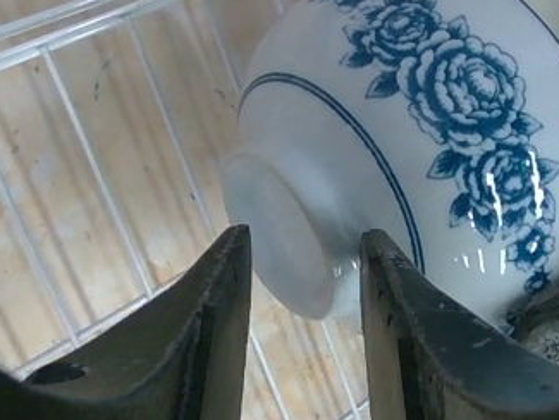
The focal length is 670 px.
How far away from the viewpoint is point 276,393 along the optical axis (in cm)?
29.9

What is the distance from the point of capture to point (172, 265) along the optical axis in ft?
0.884

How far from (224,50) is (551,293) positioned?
0.544 feet

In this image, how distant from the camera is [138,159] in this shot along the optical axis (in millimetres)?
257

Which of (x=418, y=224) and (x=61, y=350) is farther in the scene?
(x=61, y=350)

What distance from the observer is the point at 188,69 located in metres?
0.262

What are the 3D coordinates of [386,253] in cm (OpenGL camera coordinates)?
(2.0, -0.8, -12.6)

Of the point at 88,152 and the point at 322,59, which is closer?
the point at 322,59

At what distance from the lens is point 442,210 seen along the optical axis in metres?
0.142

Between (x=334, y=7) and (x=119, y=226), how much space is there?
0.137 metres

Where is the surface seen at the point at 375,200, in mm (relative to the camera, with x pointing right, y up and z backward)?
(21, 2, -144)

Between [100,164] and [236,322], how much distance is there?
0.154 m

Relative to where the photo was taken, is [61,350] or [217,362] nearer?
[217,362]

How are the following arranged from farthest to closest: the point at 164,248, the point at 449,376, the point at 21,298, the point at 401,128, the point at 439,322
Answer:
the point at 164,248, the point at 21,298, the point at 401,128, the point at 439,322, the point at 449,376

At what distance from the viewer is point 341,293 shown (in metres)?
0.153

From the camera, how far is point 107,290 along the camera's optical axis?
0.846ft

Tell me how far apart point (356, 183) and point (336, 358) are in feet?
0.608

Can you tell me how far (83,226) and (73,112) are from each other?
42 mm

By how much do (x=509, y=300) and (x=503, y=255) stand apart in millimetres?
11

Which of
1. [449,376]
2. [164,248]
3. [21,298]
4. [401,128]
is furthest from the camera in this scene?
[164,248]

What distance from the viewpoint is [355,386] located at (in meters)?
0.321

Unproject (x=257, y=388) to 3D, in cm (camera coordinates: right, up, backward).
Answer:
(-0.9, -7.6, -29.6)

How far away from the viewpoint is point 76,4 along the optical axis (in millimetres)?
226
